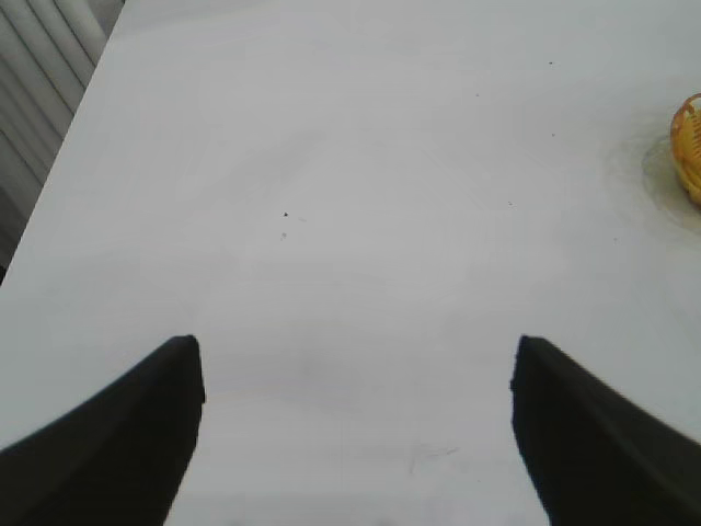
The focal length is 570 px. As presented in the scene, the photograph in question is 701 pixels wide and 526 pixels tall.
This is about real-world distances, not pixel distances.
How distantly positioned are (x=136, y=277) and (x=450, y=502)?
0.26 m

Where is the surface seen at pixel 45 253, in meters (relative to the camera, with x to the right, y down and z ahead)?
(-0.232, 0.004, 0.423)

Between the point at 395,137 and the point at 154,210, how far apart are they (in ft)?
0.67

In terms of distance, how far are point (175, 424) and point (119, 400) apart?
0.02m

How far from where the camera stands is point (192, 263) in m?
0.41

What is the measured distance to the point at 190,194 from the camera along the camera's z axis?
45.1 centimetres

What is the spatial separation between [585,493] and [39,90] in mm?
827

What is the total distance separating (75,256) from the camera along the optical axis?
420 millimetres

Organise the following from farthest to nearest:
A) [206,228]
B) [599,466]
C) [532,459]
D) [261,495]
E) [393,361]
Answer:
[206,228] → [393,361] → [261,495] → [532,459] → [599,466]

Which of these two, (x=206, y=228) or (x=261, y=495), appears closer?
(x=261, y=495)

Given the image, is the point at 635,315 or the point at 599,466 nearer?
the point at 599,466

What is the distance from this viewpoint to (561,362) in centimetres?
10.7

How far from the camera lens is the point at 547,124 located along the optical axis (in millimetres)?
483

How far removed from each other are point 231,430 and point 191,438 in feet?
0.79

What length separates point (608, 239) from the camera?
413mm

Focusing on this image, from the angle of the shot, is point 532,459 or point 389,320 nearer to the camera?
point 532,459

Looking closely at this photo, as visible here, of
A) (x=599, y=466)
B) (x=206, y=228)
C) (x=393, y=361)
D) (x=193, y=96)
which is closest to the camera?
(x=599, y=466)

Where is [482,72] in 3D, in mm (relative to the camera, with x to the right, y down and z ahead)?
(115, -163, 525)

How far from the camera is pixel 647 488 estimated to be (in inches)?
2.83

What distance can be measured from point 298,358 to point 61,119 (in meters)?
0.61

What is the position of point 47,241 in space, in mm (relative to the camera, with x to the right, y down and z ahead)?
(-234, -5, 430)

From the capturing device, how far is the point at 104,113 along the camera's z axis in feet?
1.68

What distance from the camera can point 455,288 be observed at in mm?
394
